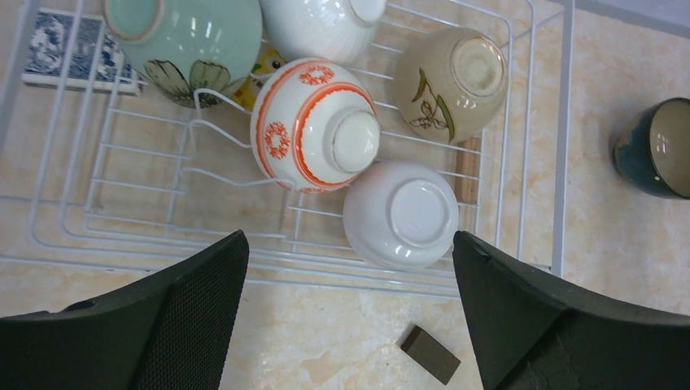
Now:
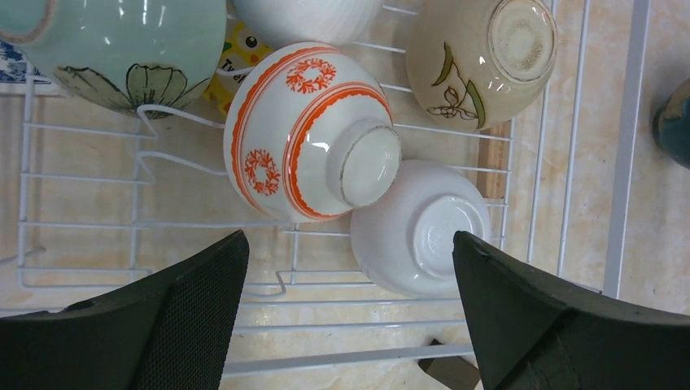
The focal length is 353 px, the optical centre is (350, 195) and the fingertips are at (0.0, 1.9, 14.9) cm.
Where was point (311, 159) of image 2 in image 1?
[312, 130]
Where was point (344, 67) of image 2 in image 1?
[340, 72]
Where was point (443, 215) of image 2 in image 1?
[417, 195]
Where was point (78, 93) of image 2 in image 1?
[156, 81]
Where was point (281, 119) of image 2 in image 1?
[293, 101]
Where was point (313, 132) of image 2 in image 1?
[315, 111]
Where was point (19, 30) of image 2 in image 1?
[129, 33]
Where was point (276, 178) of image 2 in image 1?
[286, 143]
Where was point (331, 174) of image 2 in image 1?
[326, 141]
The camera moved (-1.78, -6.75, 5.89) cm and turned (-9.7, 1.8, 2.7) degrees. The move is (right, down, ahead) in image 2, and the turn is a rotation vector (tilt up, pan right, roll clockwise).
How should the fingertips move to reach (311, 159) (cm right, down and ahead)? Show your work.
Match in image 1: (312, 130)
Lens distortion: small
Without the rotation = (312, 130) rotated by (9.7, -1.8, -2.7) degrees = (294, 67)
Shift in y = 67 − 159 = -92 px
Pixels from centre = 67 − 195 = -128 px
Depth = (focal length × move down − pixels from centre × move ahead) ÷ shift = (353 × (-6.75) − (-128) × 5.89) ÷ (-92) = (-2382.75 − (-753.92)) ÷ (-92) = -1628.83 ÷ (-92) = 17.7 cm
Right of the camera = (x − centre x) × depth ÷ focal length = (311 − 350) × 17.7 ÷ 353 = -2.0 cm
Down from the camera = (y − centre y) × depth ÷ focal length = (159 − 195) × 17.7 ÷ 353 = -1.8 cm
Offset = (right, down, depth) − fingertips = (-2.0, -1.8, 17.7) − (0.0, 1.9, 14.9) = (-2.0, -3.7, 2.8) cm
If I closed now, would that point be between the fingertips? no
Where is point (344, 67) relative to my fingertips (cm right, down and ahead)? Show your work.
Match in image 1: (340, 72)
Lens distortion: small
Without the rotation = (340, 72) rotated by (9.7, -1.8, -2.7) degrees = (320, 1)
Shift in y = 1 − 67 = -66 px
Pixels from centre = 1 − 195 = -194 px
Depth = (focal length × move down − pixels from centre × move ahead) ÷ shift = (353 × (-6.75) − (-194) × 5.89) ÷ (-66) = (-2382.75 − (-1142.66)) ÷ (-66) = -1240.09 ÷ (-66) = 18.8 cm
Right of the camera = (x − centre x) × depth ÷ focal length = (344 − 350) × 18.8 ÷ 353 = -0.3 cm
Down from the camera = (y − centre y) × depth ÷ focal length = (67 − 195) × 18.8 ÷ 353 = -6.8 cm
Offset = (right, down, depth) − fingertips = (-0.3, -6.8, 18.8) − (0.0, 1.9, 14.9) = (-0.3, -8.7, 3.9) cm
If I closed now, would that point be between the fingertips? no
